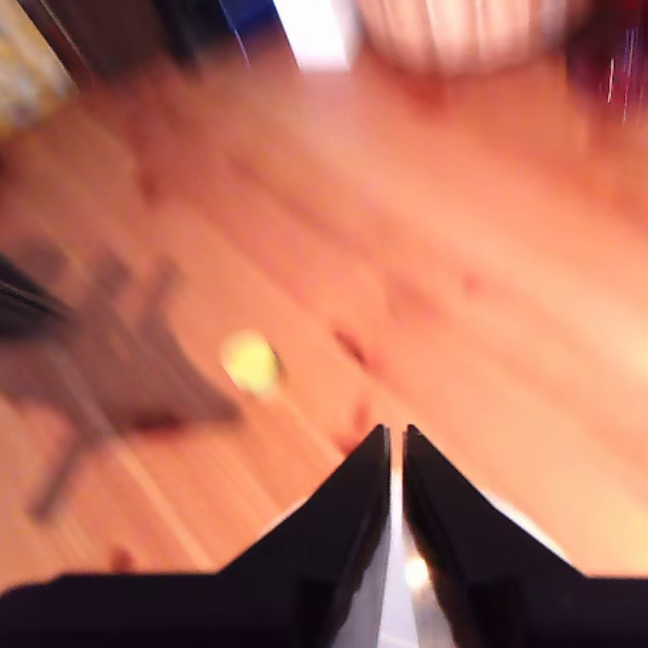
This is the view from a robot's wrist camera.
How wide must the gripper open to fit around the capsule, in cm? Leave out the unit.
=> 3
What depth does the camera see the capsule at, in cm? Leave out the unit.
=> 43
